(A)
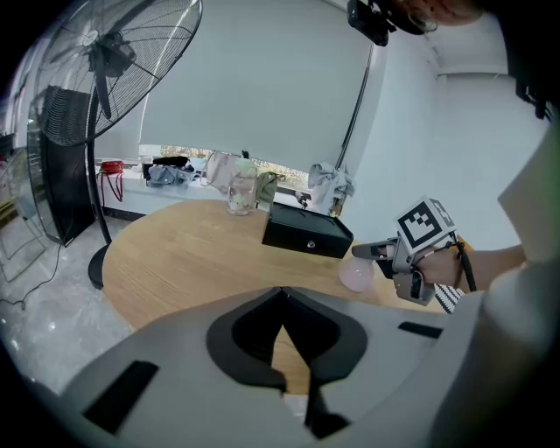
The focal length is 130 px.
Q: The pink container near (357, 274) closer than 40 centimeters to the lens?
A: Yes
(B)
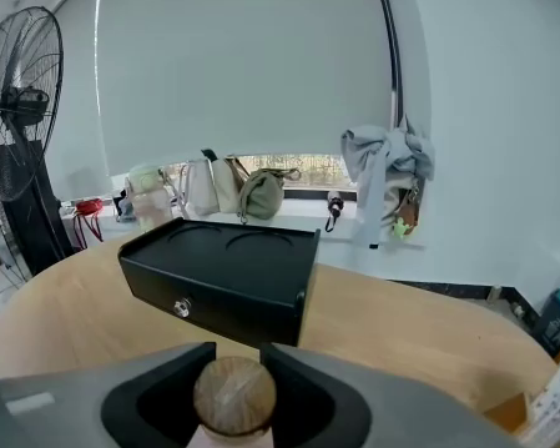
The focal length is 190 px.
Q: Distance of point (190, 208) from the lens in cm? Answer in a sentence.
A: That's 84.8 centimeters.
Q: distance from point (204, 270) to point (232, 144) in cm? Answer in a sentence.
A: I'd say 90.6 centimeters.
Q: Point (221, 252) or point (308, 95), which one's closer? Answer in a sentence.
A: Point (221, 252) is nearer the lens.
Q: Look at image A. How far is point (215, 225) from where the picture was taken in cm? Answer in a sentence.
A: The depth is 34.7 centimeters.
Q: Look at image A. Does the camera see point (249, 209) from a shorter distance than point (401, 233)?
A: No
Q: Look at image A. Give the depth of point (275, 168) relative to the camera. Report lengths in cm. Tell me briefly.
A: About 110.0 centimeters from the camera.
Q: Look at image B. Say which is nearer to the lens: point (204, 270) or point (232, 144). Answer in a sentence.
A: Point (204, 270) is in front.
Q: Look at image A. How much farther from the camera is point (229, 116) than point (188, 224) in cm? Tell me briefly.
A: Looks like 45.9 centimeters.
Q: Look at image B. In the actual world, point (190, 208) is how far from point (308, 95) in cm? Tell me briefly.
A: Somewhere around 78.4 centimeters.
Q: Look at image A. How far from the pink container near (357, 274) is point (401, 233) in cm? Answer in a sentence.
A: My estimate is 13.0 centimeters.
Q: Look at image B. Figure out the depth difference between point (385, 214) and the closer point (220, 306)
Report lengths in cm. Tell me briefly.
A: 56.9 centimeters, approximately.
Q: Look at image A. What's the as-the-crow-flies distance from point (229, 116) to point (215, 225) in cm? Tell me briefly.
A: ~92.8 centimeters
